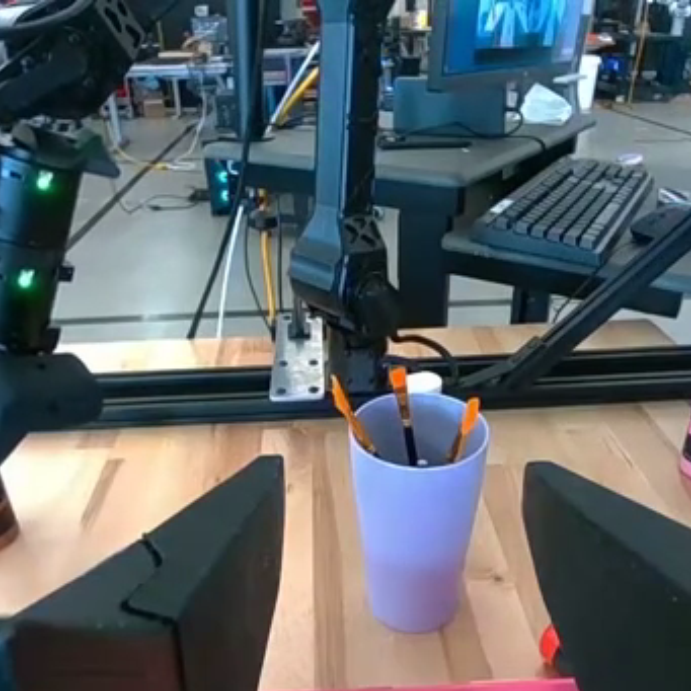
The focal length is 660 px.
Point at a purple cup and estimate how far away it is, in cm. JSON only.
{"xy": [418, 503], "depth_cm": 34.3}
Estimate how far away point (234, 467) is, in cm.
54.5
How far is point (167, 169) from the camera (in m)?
4.95
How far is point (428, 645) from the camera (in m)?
0.39
